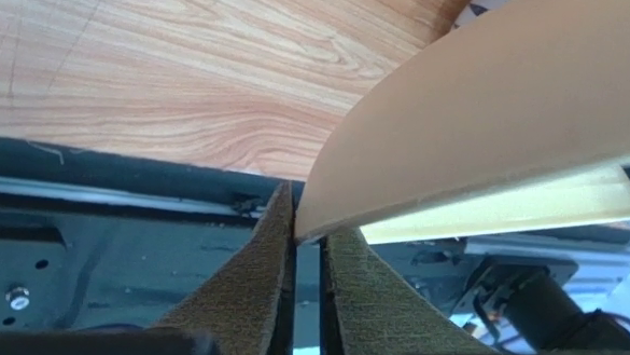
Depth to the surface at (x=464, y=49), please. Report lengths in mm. 90 mm
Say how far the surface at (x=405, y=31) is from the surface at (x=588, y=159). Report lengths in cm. 31.1 cm
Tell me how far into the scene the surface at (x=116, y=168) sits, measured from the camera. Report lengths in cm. 35.0 cm
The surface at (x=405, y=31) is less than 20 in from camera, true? yep
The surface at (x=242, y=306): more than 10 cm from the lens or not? nope
